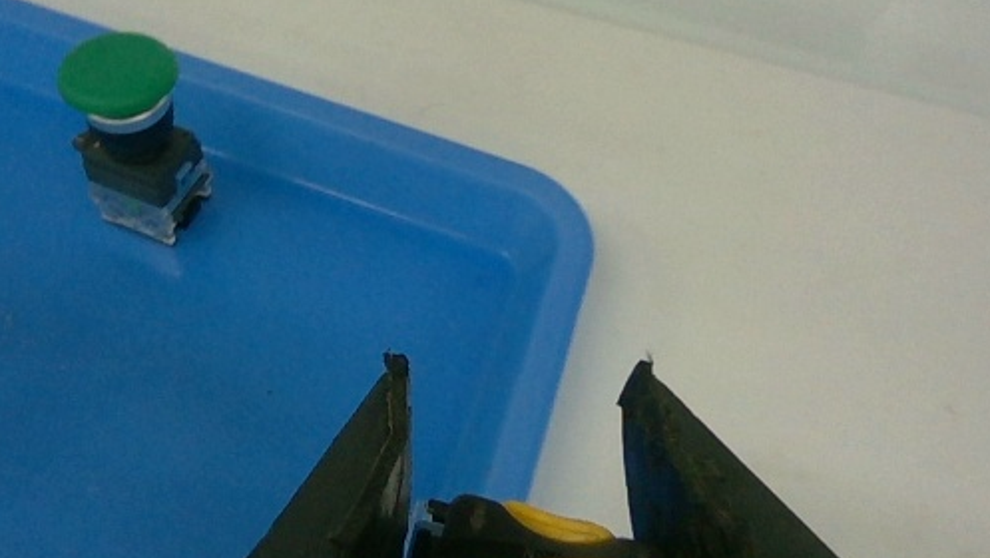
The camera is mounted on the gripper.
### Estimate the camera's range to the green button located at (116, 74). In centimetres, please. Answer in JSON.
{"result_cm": 25.3}

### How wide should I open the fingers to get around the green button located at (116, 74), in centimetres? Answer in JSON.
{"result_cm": 3.7}

